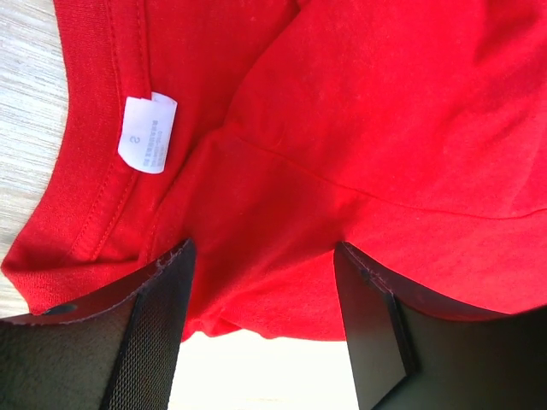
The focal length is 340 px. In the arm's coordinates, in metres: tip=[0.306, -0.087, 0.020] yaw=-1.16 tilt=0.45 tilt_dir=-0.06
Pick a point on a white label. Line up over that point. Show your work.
White label: at (149, 119)
Where the gripper would land: (266, 247)
Offset right in the picture ≈ -0.040 m
Offset up in the picture ≈ 0.058 m
Picture right, in the arm's axes = (cos(yaw), sin(yaw)) = (cos(-1.16), sin(-1.16)) = (0.399, -0.917)
Picture up, in the arm's axes = (-sin(yaw), cos(yaw)) = (0.917, 0.399)
Move = offset right * picture right + offset up * picture up = -0.040 * (0.399, -0.917) + 0.058 * (0.917, 0.399) = (0.037, 0.060) m
Target = tip + move = (0.306, -0.087) + (0.037, 0.060) = (0.343, -0.027) m
Length of the move = sqrt(0.037^2 + 0.060^2) = 0.070 m
Lined up before the move (within 0.02 m)? 0.070 >= 0.02, so no
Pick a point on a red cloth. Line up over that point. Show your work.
Red cloth: at (379, 125)
Where the gripper would land: (266, 247)
Offset right in the picture ≈ 0.047 m
Offset up in the picture ≈ 0.052 m
Picture right, in the arm's axes = (cos(yaw), sin(yaw)) = (cos(-1.16), sin(-1.16)) = (0.399, -0.917)
Picture up, in the arm's axes = (-sin(yaw), cos(yaw)) = (0.917, 0.399)
Move = offset right * picture right + offset up * picture up = 0.047 * (0.399, -0.917) + 0.052 * (0.917, 0.399) = (0.066, -0.022) m
Target = tip + move = (0.306, -0.087) + (0.066, -0.022) = (0.372, -0.109) m
Length of the move = sqrt(0.066^2 + (-0.022)^2) = 0.070 m
Lined up before the move (within 0.02 m)? 0.070 >= 0.02, so no
